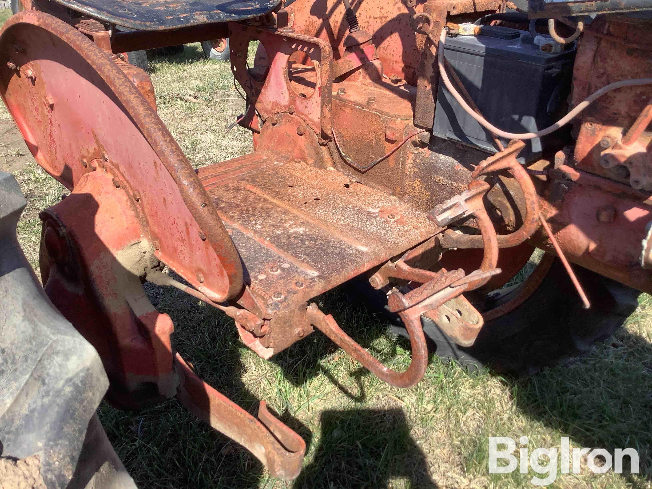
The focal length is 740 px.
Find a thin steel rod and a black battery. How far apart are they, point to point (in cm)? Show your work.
Thin steel rod: pixel (565, 262), depth ≈ 134.9 cm
Black battery: pixel (505, 89), depth ≈ 136.1 cm
Gap across the image ≈ 33.4 cm
Depth gap = 136.1 − 134.9 = 1.2 cm
Total distance = √(gap across the image² + depth gap²) = √(33.4² + 1.2²) = 33.4 cm
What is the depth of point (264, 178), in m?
1.750
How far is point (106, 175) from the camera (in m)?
1.444
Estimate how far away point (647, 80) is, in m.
1.152
